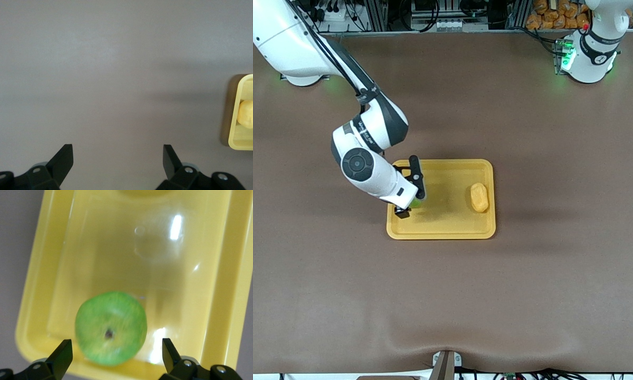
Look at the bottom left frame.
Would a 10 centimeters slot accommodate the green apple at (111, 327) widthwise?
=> Yes.
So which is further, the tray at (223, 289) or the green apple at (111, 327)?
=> The tray.
